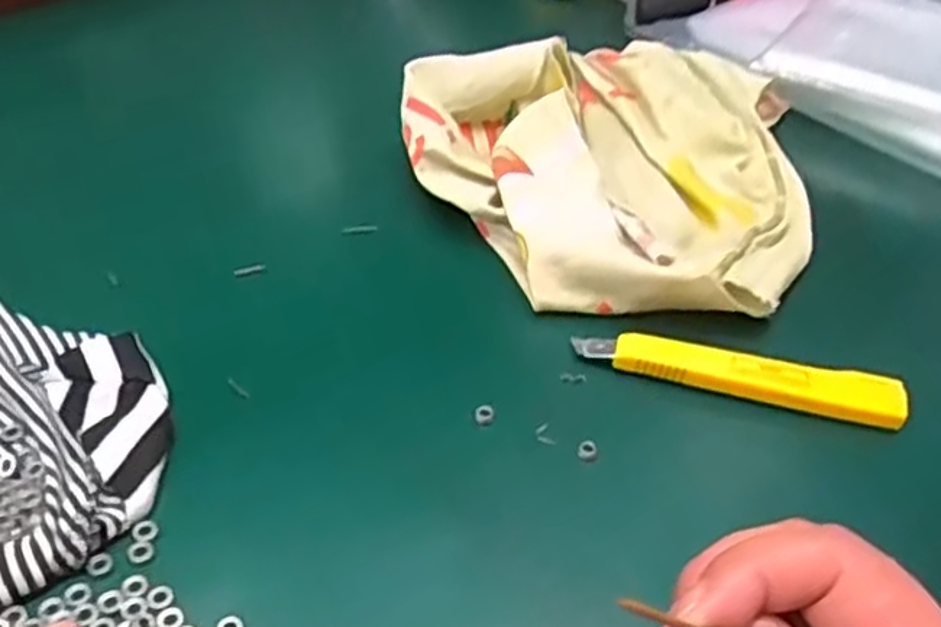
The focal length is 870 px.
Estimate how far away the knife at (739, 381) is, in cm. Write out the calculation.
Opposite edges: (570, 340), (909, 407)
Actual span across the view ≈ 13.8 cm
Span in the image = sqrt((909 - 570)^2 + (407 - 340)^2) = 346 px
Distance from the camera = focal length * actual span / span in the image = 870 * 13.8 / 346 = 34.7 cm
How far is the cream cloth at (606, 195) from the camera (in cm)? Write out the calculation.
Opposite edges: (413, 174), (799, 174)
Actual span across the view ≈ 18.7 cm
Span in the image = 799 - 413 = 386 px
Distance from the camera = focal length * actual span / span in the image = 870 * 18.7 / 386 = 42.1 cm
